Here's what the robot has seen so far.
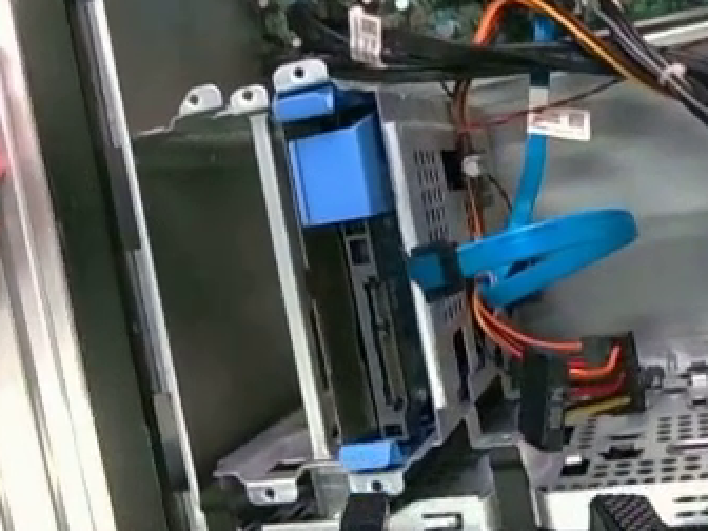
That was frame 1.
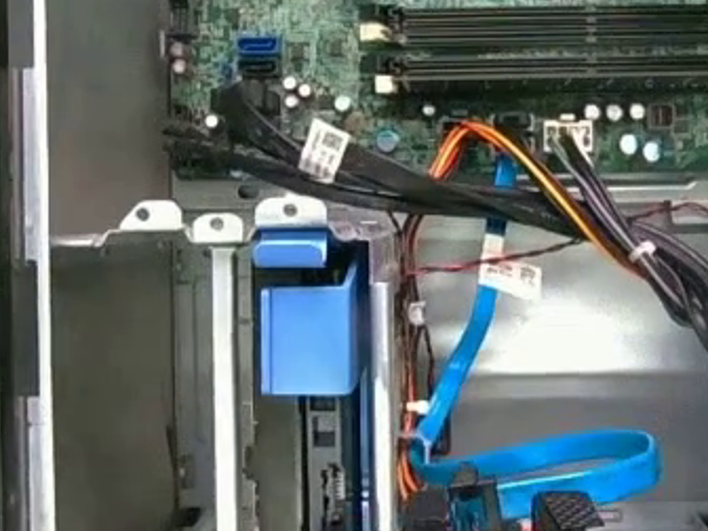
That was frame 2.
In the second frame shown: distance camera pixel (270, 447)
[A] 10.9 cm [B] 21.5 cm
B
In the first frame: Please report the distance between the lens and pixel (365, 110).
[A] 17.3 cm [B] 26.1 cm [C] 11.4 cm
B
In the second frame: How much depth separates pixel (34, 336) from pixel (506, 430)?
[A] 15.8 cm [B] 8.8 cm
A
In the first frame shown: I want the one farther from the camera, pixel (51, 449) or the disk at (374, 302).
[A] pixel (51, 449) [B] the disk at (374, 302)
A
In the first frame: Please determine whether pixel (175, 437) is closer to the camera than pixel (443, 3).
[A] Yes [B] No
A
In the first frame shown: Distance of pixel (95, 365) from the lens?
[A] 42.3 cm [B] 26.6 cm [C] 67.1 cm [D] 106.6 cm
B
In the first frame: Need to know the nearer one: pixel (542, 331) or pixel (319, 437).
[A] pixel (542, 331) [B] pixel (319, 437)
B
